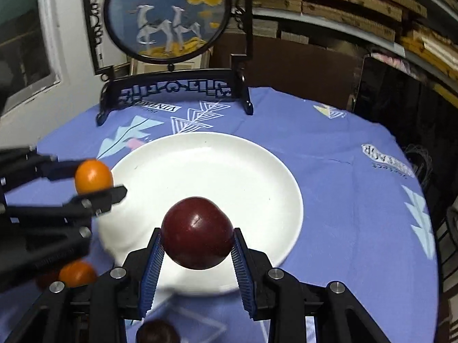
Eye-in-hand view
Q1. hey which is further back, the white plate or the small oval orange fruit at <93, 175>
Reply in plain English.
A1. The white plate is farther.

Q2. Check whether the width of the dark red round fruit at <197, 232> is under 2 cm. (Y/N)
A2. N

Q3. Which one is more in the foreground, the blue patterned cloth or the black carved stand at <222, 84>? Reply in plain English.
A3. It looks like the blue patterned cloth is nearer.

